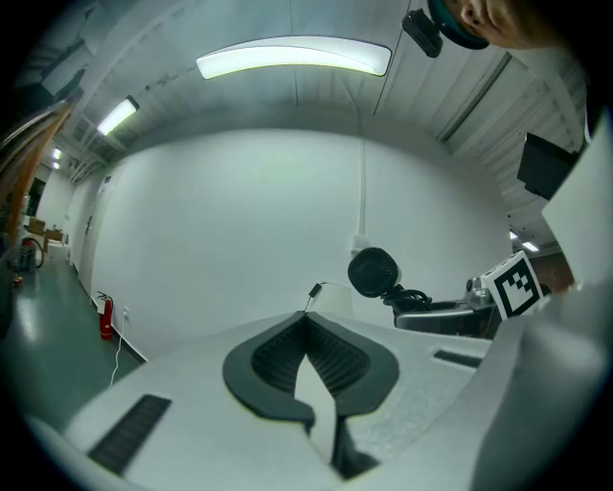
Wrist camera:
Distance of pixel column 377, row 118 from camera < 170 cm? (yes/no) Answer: Yes.
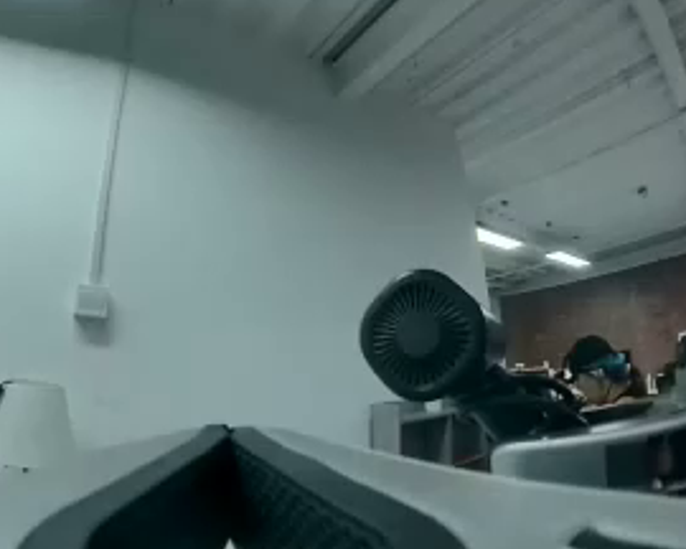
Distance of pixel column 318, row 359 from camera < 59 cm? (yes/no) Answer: No.
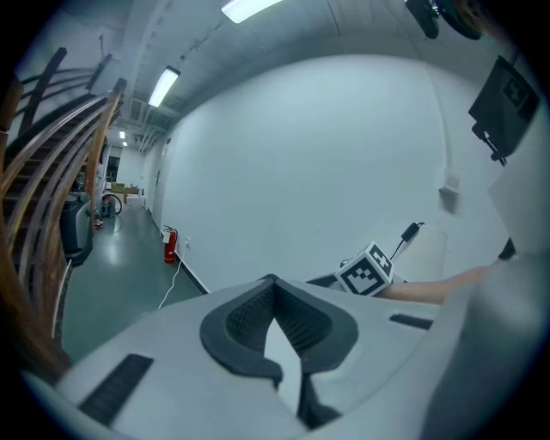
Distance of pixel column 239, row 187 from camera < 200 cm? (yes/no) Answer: Yes.
